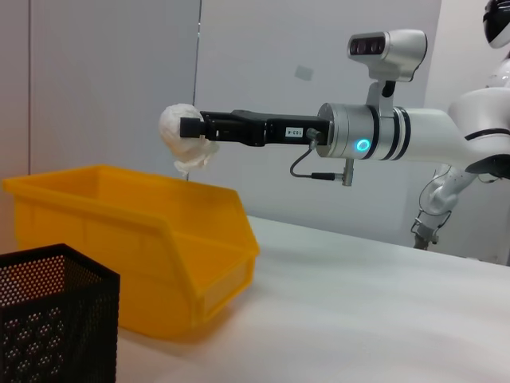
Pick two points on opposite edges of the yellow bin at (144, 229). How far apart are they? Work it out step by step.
Physical size ≈ 23.6 cm
Opposite edges: (16, 229), (252, 275)
Size in the image = √((252 − 16)² + (275 − 229)²) = 240 px
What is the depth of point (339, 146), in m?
0.51
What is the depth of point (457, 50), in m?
2.27
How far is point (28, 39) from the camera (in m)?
0.51
